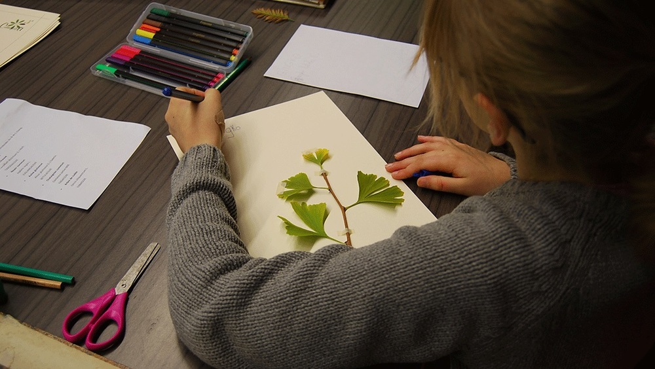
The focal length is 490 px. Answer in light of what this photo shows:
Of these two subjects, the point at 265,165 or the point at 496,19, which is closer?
the point at 496,19

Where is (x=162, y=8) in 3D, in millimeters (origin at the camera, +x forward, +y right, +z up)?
(978, -329, 351)

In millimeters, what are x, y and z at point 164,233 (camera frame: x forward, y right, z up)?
(682, -228, -69)

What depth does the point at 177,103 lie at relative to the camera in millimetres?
803

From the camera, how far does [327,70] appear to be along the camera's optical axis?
35.8 inches

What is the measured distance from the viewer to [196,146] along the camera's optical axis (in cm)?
72

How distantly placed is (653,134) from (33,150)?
0.88 m

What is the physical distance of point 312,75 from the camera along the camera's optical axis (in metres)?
0.90

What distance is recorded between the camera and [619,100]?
1.34 ft

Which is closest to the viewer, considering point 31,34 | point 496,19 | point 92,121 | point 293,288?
point 496,19

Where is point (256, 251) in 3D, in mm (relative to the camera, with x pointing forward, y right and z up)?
(646, -94, -89)

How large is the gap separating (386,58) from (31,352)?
2.38ft

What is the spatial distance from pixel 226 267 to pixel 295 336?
116mm

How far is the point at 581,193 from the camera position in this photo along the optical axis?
0.46m

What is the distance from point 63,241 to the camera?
2.23ft

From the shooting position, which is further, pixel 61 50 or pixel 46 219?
pixel 61 50

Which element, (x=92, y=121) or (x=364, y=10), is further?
(x=364, y=10)

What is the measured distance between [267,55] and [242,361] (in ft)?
1.98

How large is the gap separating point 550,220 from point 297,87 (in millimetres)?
545

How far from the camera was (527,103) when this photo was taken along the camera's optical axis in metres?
0.43

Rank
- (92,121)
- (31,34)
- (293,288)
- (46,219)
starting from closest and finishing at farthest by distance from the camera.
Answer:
(293,288)
(46,219)
(92,121)
(31,34)

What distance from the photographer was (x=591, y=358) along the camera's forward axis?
1.72 feet

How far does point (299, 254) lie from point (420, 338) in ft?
0.53
